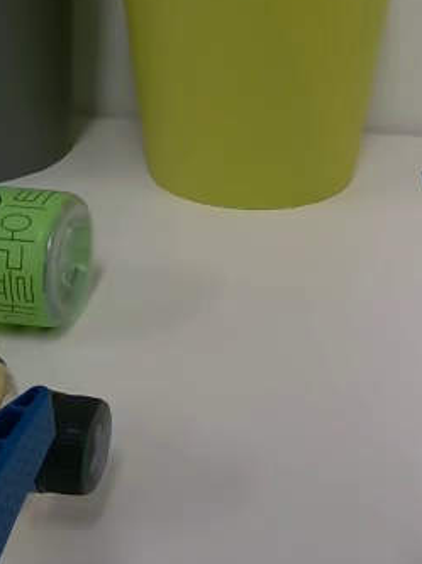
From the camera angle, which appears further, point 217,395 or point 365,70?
point 365,70

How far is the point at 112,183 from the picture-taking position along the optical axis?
0.47m

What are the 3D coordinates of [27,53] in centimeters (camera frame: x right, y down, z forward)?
(-12.2, -15.3, 44.1)

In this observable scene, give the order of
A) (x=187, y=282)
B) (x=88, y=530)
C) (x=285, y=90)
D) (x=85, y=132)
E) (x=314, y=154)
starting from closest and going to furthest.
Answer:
(x=88, y=530), (x=187, y=282), (x=285, y=90), (x=314, y=154), (x=85, y=132)

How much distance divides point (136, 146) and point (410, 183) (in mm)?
219

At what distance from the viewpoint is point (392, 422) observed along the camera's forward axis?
0.27 metres

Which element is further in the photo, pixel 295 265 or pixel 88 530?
pixel 295 265

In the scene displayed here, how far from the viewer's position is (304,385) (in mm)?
294

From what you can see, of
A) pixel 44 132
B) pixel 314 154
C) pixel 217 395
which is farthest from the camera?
pixel 44 132

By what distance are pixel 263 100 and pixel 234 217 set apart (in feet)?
0.26

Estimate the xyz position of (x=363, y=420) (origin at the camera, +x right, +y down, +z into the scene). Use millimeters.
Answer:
(63, 57, 276)

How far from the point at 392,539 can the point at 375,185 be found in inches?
11.72

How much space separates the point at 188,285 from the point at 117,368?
73mm

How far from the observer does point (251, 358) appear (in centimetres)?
31.0

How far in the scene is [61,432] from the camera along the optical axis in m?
0.22

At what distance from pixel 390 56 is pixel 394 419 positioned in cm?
36.4

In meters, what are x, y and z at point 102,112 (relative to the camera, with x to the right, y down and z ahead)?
(-0.097, -0.152, 0.592)

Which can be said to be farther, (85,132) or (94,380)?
(85,132)

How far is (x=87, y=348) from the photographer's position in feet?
1.04

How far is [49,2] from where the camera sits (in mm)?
440

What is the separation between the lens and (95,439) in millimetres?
221

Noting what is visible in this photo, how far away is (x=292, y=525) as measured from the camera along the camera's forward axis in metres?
0.23

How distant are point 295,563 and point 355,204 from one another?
10.93 inches
